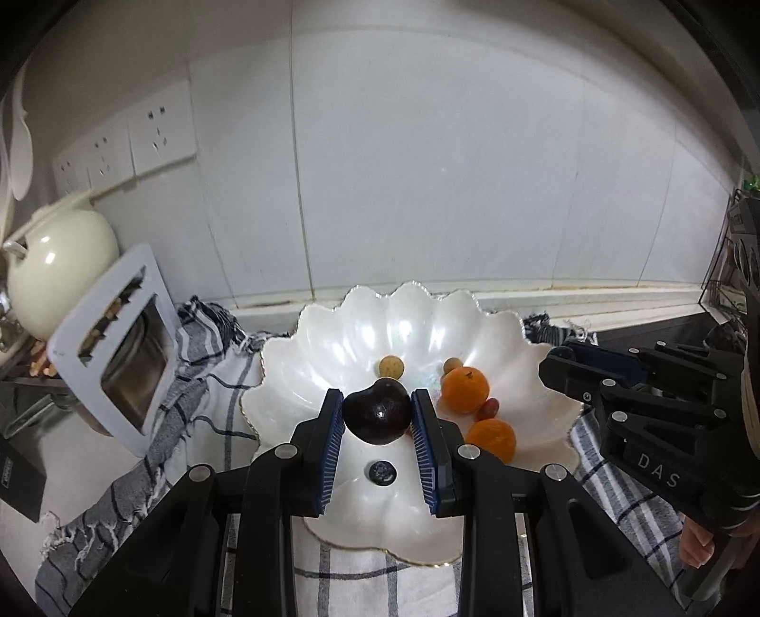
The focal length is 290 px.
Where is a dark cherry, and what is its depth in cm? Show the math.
Position in the image: (378, 412)
Edges: (349, 429), (409, 397)
Size in pixels = sqrt((409 - 349)^2 + (429 - 397)^2) = 68 px
True size ≈ 2.8 cm
Distance from the camera = focal length * true size / size in pixels = 290 * 2.8 / 68 = 11.9 cm
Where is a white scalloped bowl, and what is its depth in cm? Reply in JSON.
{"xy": [336, 348], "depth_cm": 30.4}
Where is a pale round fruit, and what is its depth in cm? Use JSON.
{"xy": [392, 367], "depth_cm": 29.6}
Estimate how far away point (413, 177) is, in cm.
27.6
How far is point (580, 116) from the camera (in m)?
0.222
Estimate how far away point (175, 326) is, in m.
0.305
